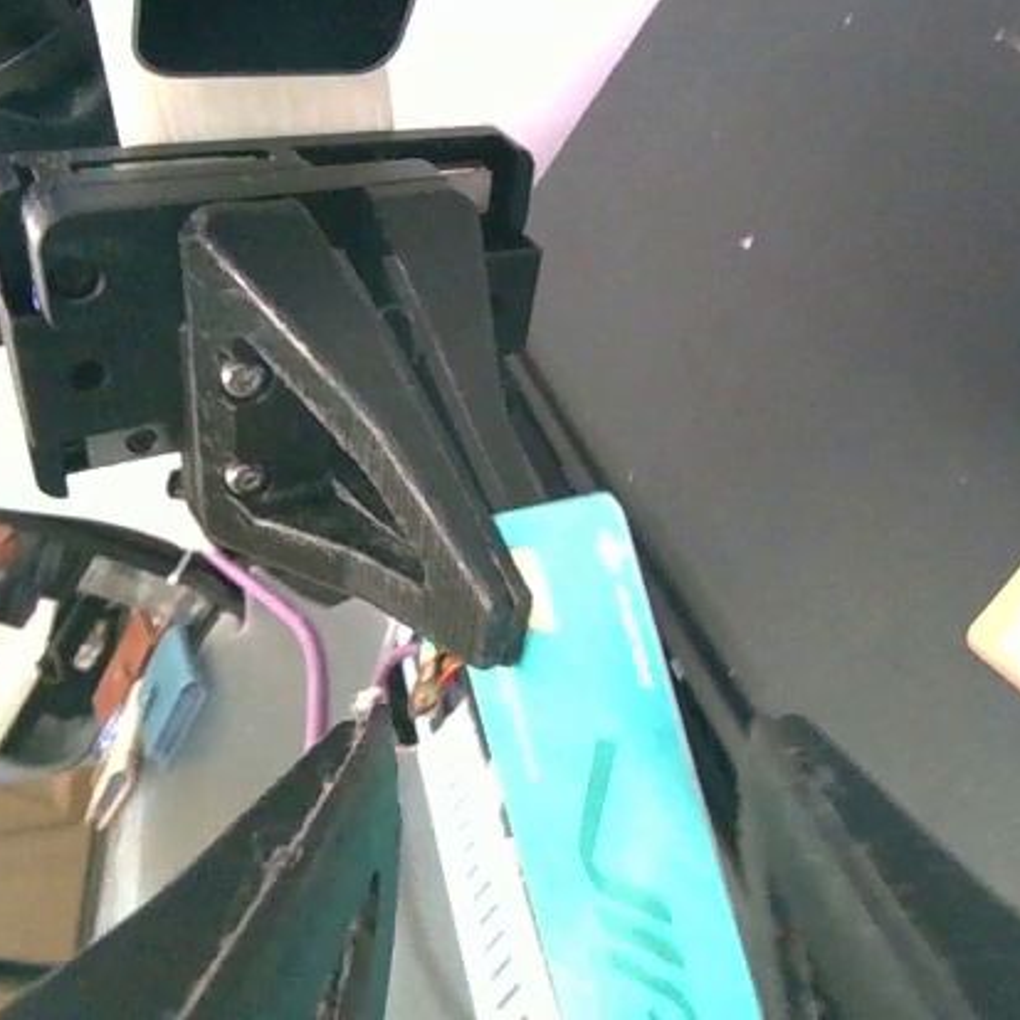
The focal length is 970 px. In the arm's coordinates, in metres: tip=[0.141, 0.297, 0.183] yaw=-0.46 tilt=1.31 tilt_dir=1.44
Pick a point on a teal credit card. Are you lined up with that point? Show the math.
Teal credit card: at (606, 808)
Where the gripper would land if lowered vertically: (718, 813)
Error right in the image: about -0.021 m
Error up in the image: about 0.007 m
Image right, in the arm's axes = (cos(yaw), sin(yaw)) = (cos(-0.46), sin(-0.46)) = (0.896, -0.444)
Image up, in the arm's axes = (-sin(yaw), cos(yaw)) = (0.444, 0.896)
Move = error right * image right + error up * image up = -0.021 * (0.896, -0.444) + 0.007 * (0.444, 0.896) = (-0.016, 0.016) m
New position = tip + move = (0.141, 0.297) + (-0.016, 0.016) = (0.125, 0.313) m
Length of the move = sqrt((-0.016)^2 + 0.016^2) = 0.023 m
Lined up (within 0.02 m)? 0.023 >= 0.02, so no
